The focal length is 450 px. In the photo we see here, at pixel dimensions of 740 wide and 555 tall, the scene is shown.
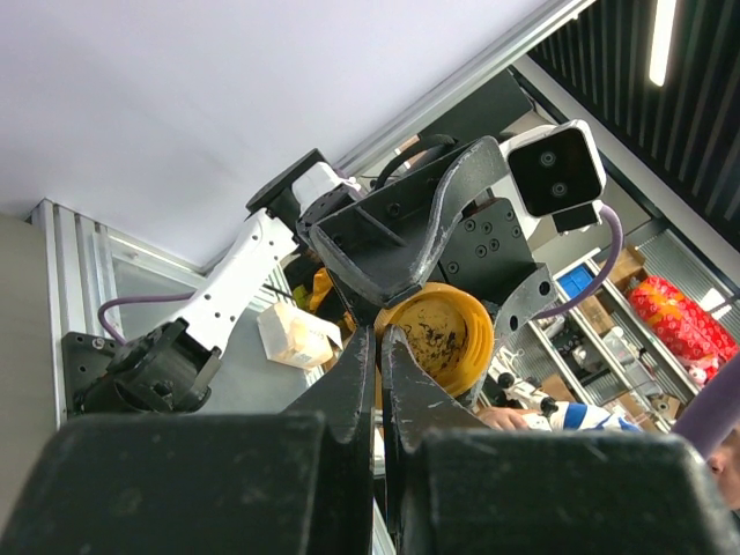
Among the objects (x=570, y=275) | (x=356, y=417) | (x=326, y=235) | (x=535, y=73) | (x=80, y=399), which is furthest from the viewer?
(x=535, y=73)

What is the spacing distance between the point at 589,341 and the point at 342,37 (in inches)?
129.93

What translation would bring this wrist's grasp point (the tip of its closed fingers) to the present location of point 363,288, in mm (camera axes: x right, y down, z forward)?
(-5, -16, 2)

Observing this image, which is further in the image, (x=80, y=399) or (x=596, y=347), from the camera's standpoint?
(x=596, y=347)

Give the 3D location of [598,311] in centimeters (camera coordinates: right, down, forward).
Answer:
(166.7, 25.1, 336.8)

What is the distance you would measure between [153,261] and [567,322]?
3.308 m

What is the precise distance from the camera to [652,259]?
3675mm

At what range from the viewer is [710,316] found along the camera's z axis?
3157 mm

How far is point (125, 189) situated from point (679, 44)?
140.43 inches

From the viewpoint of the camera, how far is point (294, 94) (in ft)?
2.060

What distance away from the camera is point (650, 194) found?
378.1 cm

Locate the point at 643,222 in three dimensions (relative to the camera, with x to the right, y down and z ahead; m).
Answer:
(2.266, -0.470, 3.794)

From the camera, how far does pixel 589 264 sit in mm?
3532

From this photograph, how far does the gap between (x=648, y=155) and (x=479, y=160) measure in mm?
4392

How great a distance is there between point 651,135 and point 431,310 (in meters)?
4.365

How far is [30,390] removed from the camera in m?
0.444

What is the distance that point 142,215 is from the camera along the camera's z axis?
26.93 inches

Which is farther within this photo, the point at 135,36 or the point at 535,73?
the point at 535,73

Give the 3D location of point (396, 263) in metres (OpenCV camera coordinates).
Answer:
(0.007, -0.005, 0.161)

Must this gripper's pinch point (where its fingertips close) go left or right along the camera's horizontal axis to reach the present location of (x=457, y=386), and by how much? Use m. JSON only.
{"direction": "right", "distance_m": 0.026}

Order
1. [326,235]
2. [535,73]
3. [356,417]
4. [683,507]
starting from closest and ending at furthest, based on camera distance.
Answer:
[683,507] < [356,417] < [326,235] < [535,73]

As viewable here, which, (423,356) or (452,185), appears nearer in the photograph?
(423,356)

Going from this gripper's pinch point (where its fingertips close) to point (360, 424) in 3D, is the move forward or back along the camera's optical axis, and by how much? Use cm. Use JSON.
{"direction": "back", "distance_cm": 7.8}

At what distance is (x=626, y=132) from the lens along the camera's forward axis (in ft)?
12.900

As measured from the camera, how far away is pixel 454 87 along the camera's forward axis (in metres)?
0.723

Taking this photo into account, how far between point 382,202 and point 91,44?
45.6 cm

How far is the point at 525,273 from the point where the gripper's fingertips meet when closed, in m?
0.115
